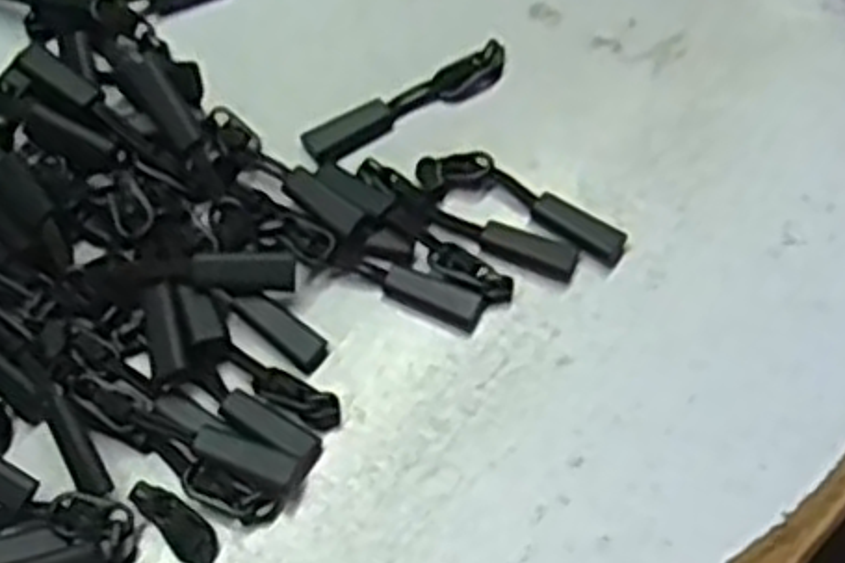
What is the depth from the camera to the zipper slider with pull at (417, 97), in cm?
29.8
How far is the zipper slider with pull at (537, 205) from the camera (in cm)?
28.7
